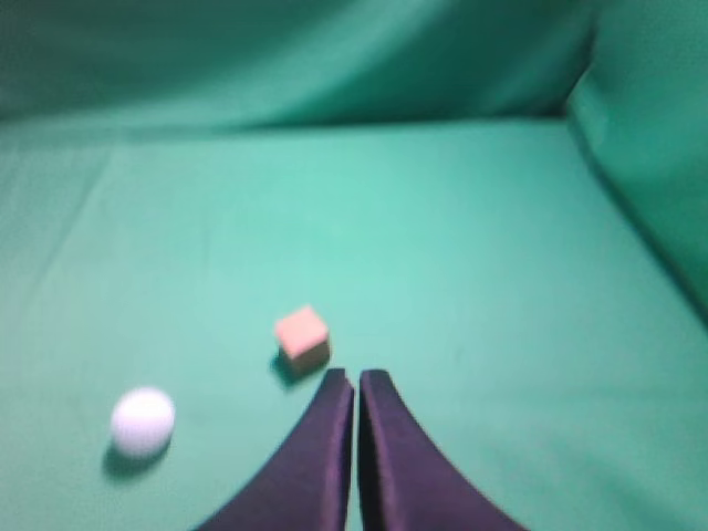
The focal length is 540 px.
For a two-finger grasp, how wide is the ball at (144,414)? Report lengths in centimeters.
3.9 centimeters.
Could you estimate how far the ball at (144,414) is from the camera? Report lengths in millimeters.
349 millimeters.
